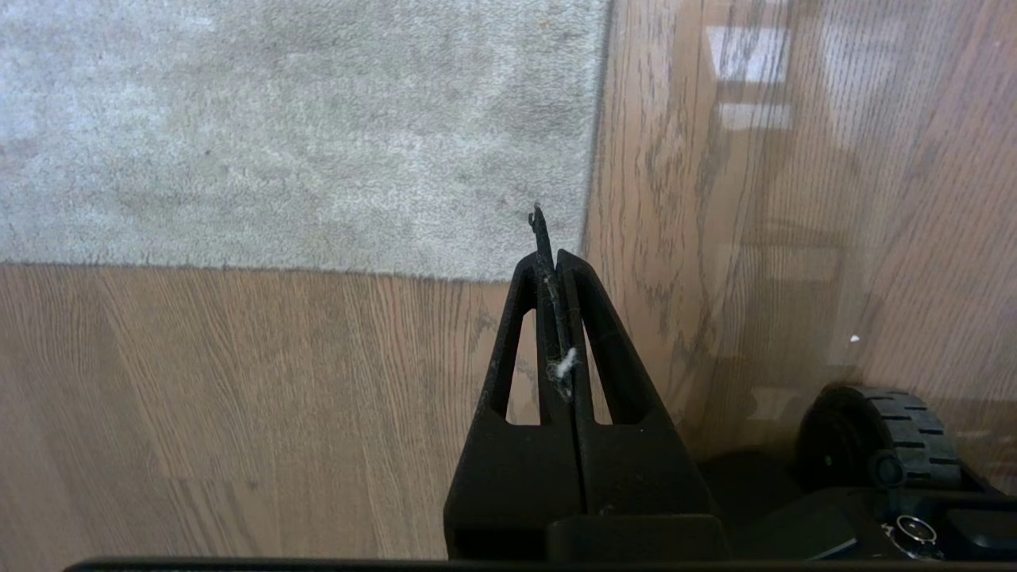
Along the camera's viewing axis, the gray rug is 43.7 centimeters out.
